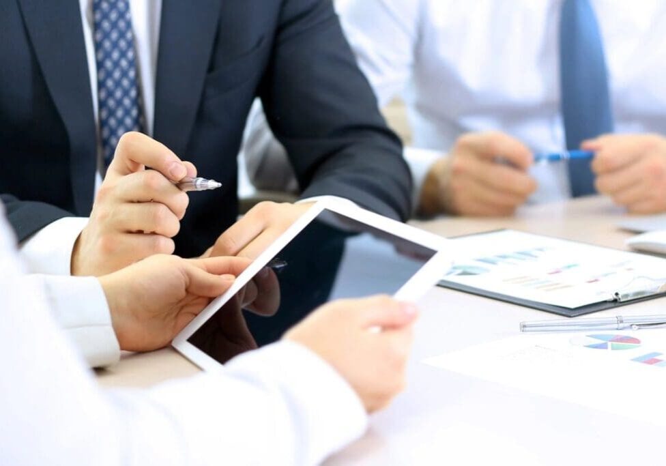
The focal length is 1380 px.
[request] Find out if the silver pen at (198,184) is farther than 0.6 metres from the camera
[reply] yes
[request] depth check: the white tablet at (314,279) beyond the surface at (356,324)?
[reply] yes
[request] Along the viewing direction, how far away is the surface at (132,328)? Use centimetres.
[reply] 115.6 centimetres or so.
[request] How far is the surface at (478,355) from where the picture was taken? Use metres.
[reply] It's 1.157 metres away.
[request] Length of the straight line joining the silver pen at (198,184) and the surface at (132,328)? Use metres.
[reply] It's about 0.152 metres.
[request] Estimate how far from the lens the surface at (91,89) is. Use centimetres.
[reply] About 166.9 centimetres.
